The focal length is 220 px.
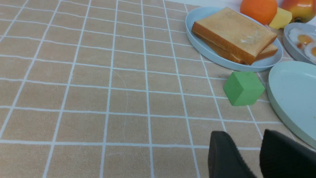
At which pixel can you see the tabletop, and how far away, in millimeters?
[99,98], 258 millimeters

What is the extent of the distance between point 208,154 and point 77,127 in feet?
0.457

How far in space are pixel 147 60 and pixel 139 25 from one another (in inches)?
3.72

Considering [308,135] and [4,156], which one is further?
[308,135]

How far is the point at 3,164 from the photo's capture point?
18.7 centimetres

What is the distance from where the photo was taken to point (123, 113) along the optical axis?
0.825 feet

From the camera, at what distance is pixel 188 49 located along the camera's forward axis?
1.227 feet

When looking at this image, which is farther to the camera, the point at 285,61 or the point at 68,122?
the point at 285,61

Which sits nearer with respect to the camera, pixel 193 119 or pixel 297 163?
pixel 297 163

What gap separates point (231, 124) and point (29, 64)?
256 millimetres

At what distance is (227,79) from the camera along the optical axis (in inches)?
13.35

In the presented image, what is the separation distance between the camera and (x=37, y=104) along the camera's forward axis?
0.235m

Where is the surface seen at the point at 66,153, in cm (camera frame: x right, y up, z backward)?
(-8.6, -5.7, -20.6)

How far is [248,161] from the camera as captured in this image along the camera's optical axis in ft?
0.801

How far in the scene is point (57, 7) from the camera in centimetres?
37.1

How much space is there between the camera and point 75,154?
0.679 ft

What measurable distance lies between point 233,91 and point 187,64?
8.1 centimetres

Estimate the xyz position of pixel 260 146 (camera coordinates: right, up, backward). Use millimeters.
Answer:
(51, -28, -113)
